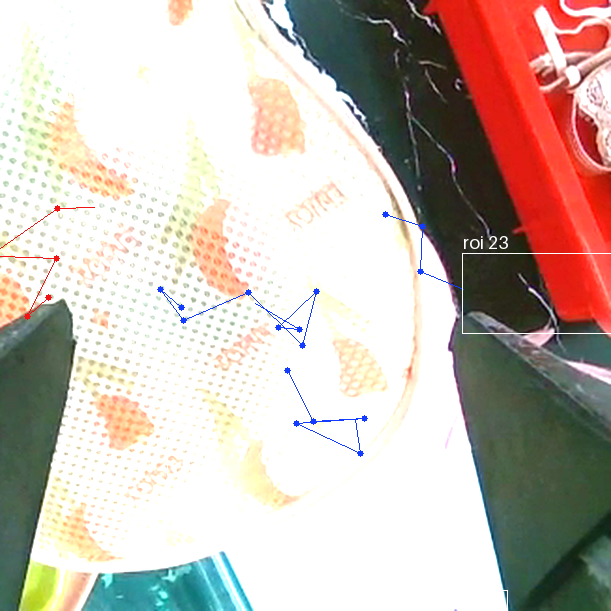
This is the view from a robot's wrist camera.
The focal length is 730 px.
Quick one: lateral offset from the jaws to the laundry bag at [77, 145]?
Left by 5.1 cm
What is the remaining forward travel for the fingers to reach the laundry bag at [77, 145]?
6.0 cm
